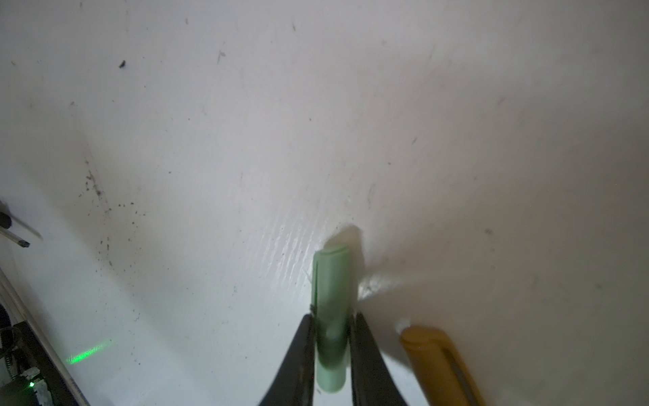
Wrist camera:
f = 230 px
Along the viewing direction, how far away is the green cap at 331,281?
9.0 centimeters
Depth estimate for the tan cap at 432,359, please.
7.8 centimeters
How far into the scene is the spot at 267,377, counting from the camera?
12.5 centimeters
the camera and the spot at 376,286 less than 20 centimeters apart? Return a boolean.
True
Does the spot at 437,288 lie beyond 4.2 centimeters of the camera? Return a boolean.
True
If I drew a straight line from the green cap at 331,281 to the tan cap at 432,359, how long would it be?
4.2 centimeters
